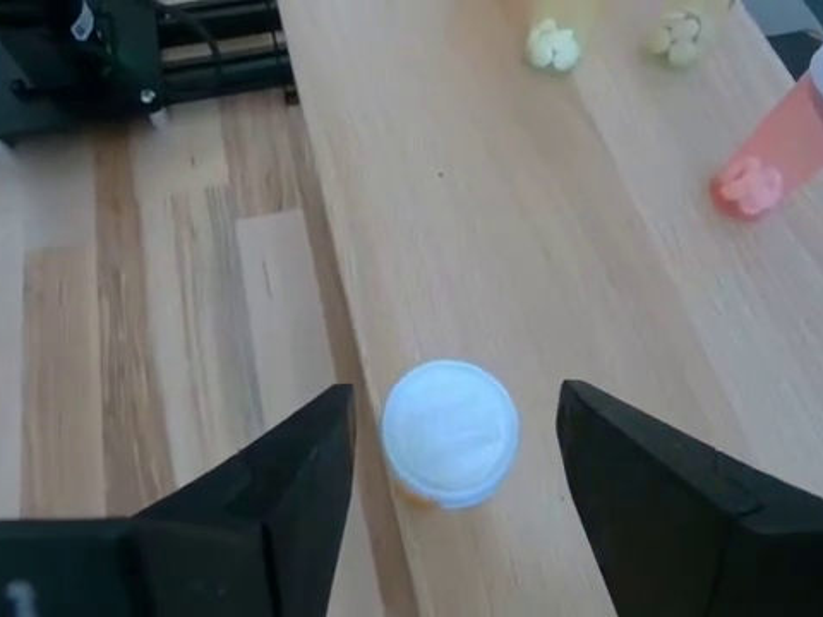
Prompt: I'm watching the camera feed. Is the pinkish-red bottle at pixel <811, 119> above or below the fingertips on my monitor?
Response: Above.

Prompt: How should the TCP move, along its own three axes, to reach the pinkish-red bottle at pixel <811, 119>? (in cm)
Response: Right: 10.4 cm, up: 5.2 cm, forward: 7.0 cm.

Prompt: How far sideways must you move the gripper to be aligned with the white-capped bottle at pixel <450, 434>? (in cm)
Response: Left: 0.2 cm.

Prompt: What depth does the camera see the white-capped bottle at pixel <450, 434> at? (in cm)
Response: 10.5 cm.

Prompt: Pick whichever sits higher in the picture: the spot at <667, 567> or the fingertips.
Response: The fingertips.

